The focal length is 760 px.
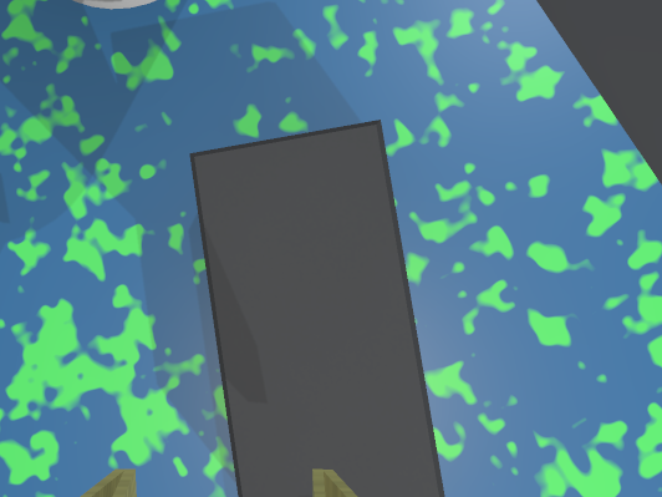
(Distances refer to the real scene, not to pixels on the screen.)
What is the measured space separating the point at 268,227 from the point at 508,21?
69 millimetres

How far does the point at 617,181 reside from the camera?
0.155 m

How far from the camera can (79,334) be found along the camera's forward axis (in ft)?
0.521

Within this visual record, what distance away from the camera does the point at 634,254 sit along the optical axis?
154 mm

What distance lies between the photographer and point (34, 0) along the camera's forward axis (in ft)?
0.539

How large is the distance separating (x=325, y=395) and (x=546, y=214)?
6.0cm

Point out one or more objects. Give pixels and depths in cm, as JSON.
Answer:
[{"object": "block", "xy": [316, 328], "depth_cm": 13.1}]

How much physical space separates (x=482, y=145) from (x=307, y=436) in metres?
0.069

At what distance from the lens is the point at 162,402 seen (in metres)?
0.157

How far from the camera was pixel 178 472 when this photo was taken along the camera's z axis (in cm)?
15.6

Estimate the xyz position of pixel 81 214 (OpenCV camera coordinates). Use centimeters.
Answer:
(-5.4, -0.7, 16.1)

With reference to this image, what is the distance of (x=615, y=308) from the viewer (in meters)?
0.154

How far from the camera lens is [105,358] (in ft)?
0.519

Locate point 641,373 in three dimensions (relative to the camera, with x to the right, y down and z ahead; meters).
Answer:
(0.060, 0.024, 0.152)
